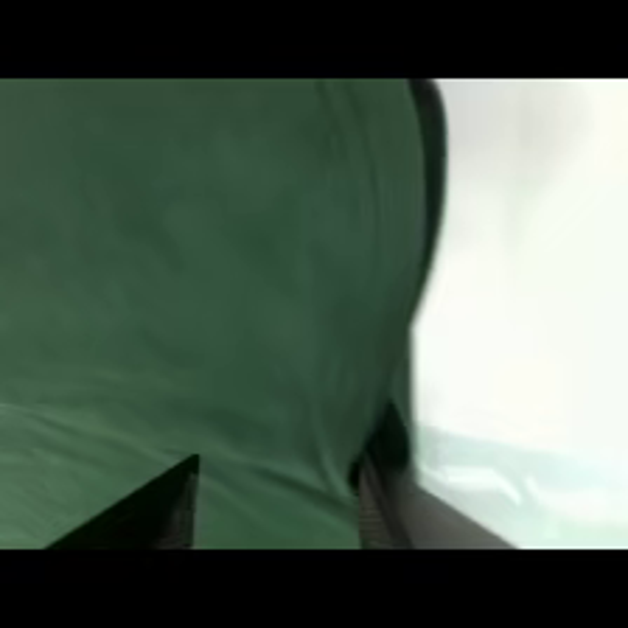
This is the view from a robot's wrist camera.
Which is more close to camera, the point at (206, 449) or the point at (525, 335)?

the point at (525, 335)

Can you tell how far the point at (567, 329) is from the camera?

180 mm

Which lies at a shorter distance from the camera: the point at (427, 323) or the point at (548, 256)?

the point at (548, 256)

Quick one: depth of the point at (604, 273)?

168 mm

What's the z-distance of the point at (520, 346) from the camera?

189 mm

